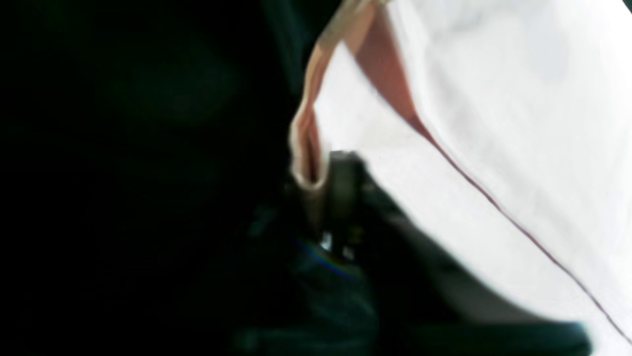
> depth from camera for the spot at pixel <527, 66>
around 18.0 centimetres
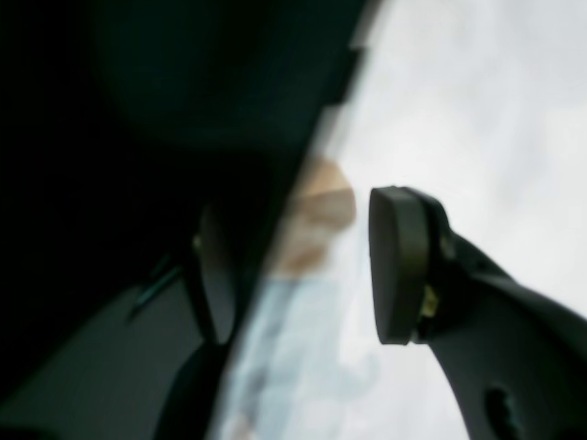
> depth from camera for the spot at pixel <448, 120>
around 14.6 centimetres
